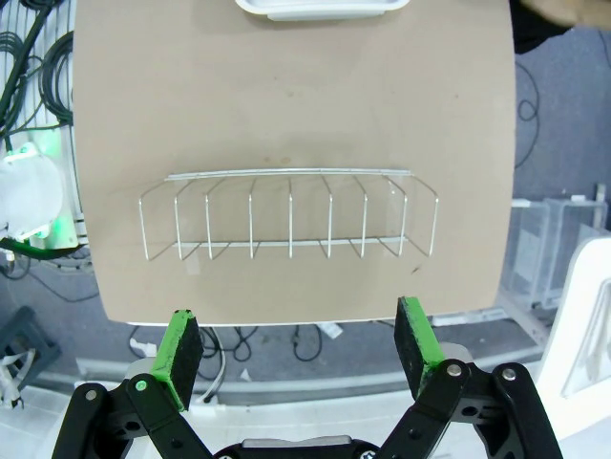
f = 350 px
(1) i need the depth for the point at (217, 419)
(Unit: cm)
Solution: ~143.7 cm
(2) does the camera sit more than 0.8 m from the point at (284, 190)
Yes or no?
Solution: no
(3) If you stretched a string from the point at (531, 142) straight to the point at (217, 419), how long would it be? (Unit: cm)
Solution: ~187.5 cm
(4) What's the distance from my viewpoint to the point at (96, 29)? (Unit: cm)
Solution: ~33.9 cm
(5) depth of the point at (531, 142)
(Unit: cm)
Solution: ~123.7 cm
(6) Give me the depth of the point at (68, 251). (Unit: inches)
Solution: ~22.2 in
